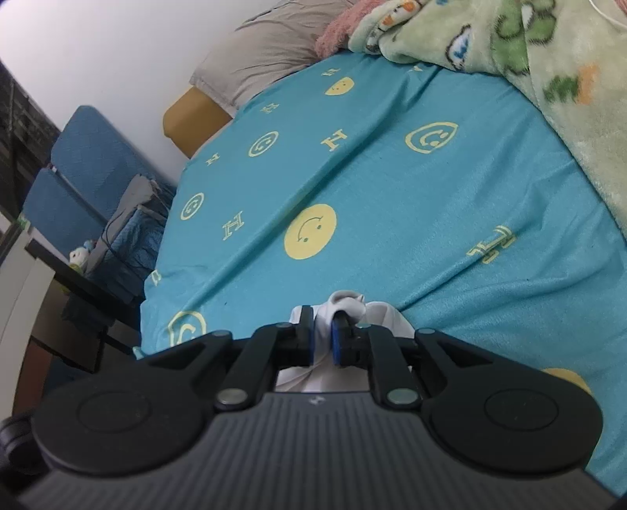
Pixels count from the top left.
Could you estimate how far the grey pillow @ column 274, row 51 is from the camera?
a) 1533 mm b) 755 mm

b

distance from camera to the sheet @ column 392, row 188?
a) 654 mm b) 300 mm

b

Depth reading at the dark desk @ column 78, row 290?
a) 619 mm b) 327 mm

a

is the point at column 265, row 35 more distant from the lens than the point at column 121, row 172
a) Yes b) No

b

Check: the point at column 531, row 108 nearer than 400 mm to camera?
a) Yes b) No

a

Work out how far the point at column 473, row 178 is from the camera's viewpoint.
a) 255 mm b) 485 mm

a

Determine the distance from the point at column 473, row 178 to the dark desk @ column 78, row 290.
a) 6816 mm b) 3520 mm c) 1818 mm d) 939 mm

d

